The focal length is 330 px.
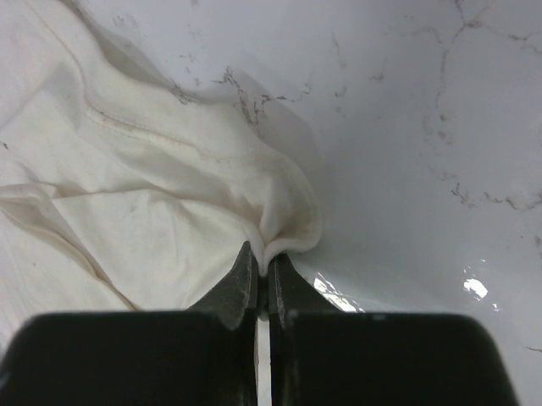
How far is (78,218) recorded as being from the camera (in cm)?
21.7

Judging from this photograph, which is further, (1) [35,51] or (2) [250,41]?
(1) [35,51]

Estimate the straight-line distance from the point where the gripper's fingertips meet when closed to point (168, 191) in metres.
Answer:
0.059

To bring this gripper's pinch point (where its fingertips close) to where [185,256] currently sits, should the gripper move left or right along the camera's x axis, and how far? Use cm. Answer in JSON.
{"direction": "left", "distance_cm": 4.2}

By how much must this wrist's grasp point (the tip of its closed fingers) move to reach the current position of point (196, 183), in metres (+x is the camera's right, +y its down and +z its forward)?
(-0.033, -0.030, 0.007)

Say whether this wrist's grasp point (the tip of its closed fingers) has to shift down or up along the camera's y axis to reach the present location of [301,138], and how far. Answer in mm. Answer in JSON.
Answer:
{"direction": "up", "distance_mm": 45}

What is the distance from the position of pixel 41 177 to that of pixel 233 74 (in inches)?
7.16

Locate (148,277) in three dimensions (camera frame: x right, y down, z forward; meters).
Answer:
(-0.073, 0.045, 0.201)

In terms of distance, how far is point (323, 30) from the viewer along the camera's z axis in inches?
4.20

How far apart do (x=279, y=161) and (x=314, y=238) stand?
1.35 inches

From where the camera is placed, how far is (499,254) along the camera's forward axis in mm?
104

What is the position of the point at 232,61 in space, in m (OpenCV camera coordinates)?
(-0.014, -0.055, 0.128)

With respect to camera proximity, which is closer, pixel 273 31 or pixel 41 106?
pixel 273 31

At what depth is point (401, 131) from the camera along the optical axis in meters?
0.106

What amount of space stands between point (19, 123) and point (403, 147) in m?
0.243

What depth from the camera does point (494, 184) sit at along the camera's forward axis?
0.098 metres

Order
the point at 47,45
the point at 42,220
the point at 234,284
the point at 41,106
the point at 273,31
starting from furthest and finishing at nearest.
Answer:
1. the point at 42,220
2. the point at 41,106
3. the point at 47,45
4. the point at 273,31
5. the point at 234,284

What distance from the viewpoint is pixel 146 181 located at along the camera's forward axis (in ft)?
0.568

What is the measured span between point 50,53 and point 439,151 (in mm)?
200

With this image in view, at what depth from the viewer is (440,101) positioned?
97 mm

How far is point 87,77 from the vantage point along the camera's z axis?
0.169m

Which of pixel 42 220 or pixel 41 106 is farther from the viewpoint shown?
pixel 42 220

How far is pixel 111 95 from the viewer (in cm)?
16.4

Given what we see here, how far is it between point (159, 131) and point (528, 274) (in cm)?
15.5

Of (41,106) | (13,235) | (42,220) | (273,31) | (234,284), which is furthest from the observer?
(13,235)

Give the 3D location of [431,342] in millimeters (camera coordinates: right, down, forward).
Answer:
(16, 14, 32)
